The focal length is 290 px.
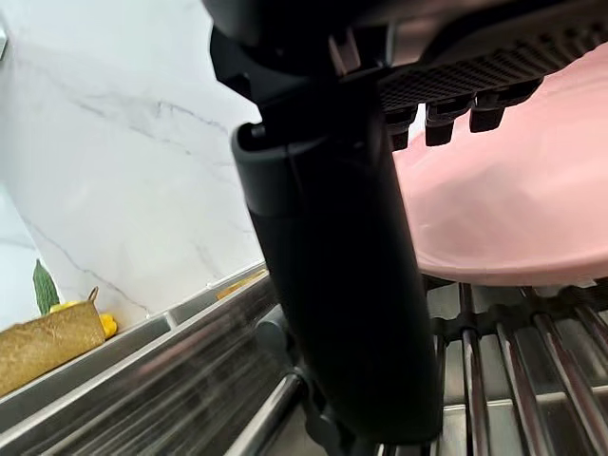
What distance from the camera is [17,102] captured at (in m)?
0.503

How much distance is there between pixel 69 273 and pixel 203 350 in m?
0.547

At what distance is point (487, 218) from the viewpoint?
13.8cm

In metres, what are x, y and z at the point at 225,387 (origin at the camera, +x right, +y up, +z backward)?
(-0.044, -0.081, -0.148)

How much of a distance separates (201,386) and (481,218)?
0.160m

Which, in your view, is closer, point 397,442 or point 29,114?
point 397,442

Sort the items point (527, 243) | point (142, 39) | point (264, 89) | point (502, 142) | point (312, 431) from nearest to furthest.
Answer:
point (264, 89) → point (312, 431) → point (527, 243) → point (502, 142) → point (142, 39)

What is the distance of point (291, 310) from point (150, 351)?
0.108 metres

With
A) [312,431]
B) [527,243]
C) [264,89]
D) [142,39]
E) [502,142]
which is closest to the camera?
[264,89]

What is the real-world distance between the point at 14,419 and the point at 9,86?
0.664 metres

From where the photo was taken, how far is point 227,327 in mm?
176

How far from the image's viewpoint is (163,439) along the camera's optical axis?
124mm

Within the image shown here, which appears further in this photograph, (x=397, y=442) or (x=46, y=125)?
(x=46, y=125)

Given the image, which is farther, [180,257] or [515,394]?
[180,257]

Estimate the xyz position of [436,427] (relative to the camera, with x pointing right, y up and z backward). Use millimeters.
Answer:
(28, -45, -65)

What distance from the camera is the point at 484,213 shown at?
0.463 feet

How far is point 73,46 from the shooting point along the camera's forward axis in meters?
0.464

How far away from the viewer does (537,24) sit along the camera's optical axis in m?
0.044

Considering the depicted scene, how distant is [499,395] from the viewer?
0.315 feet

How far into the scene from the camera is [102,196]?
493mm

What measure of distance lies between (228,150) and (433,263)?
1.268 ft

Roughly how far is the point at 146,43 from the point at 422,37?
1.776ft

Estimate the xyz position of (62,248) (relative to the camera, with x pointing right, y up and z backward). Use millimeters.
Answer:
(-462, -33, -528)
